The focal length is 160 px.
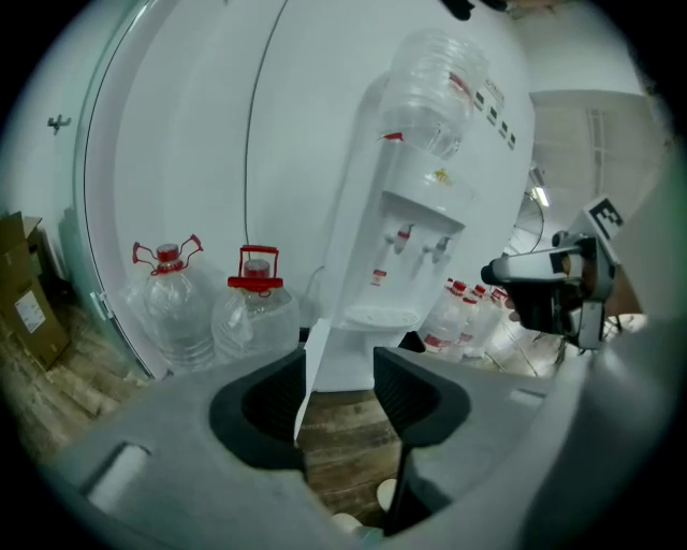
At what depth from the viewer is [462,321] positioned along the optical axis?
2.151ft

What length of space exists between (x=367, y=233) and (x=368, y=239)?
15mm

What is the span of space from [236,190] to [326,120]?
346 mm

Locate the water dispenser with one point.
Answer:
(406, 254)

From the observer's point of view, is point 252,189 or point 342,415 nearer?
point 252,189

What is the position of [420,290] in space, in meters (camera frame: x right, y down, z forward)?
(0.219, 0.054, 0.431)

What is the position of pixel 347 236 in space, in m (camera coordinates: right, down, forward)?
(0.010, -0.079, 0.363)

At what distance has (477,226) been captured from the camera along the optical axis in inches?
29.28

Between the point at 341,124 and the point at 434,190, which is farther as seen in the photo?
the point at 341,124

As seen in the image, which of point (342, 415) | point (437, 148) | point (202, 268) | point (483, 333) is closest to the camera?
point (437, 148)

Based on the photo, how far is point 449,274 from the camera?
0.402 meters

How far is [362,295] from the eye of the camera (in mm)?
407

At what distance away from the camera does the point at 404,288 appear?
421 millimetres

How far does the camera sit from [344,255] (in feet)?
1.206

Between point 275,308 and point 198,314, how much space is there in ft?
0.741

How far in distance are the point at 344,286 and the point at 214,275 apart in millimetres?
427

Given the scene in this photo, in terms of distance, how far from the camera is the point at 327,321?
0.413 metres

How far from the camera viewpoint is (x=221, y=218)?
0.428 m
